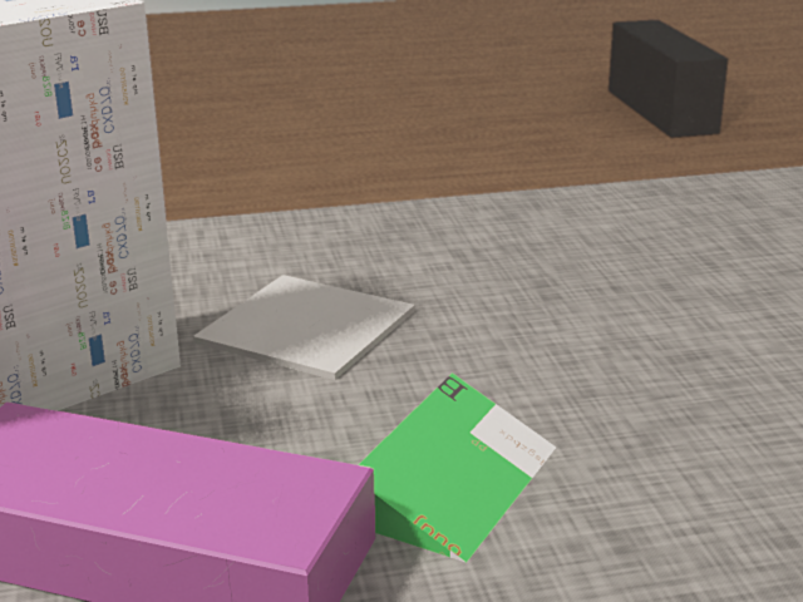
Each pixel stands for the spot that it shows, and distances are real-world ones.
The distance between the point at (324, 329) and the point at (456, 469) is 0.138 m.
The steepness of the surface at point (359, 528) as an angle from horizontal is 90°.
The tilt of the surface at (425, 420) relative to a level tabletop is 25°.
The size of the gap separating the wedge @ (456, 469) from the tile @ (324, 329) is 0.059 m.
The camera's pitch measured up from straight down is 64°.
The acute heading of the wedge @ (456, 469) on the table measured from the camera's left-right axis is 62°.
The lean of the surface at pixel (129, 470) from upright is 90°.
